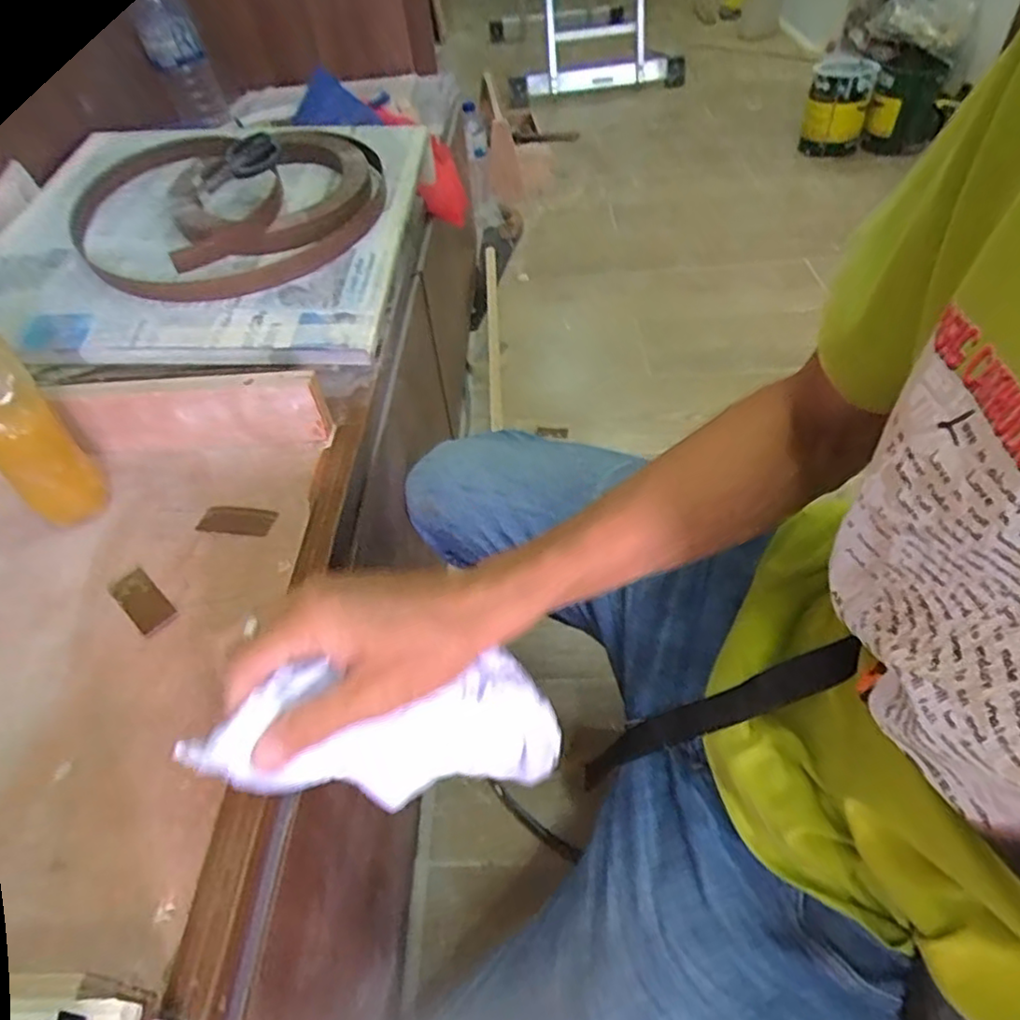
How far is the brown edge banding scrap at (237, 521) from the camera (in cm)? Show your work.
Edges: (201, 518), (273, 525)
Real size ≈ 5.1 cm
Size in the image = sqrt((273 - 201)^2 + (525 - 518)^2) = 72 px
Focal length ≈ 640 px
Distance = focal length * real size / size in the image = 640 * 5.1 / 72 = 45.3 cm
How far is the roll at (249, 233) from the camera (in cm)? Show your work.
Edges: (68, 228), (385, 202)
Real size ≈ 33.4 cm
Size in the image = sqrt((385 - 68)^2 + (228 - 202)^2) = 318 px
Distance = focal length * real size / size in the image = 640 * 33.4 / 318 = 67.2 cm
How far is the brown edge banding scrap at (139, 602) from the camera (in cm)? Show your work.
Edges: (122, 576), (163, 627)
Real size ≈ 4.1 cm
Size in the image = sqrt((163 - 122)^2 + (627 - 576)^2) = 65 px
Distance = focal length * real size / size in the image = 640 * 4.1 / 65 = 40.4 cm
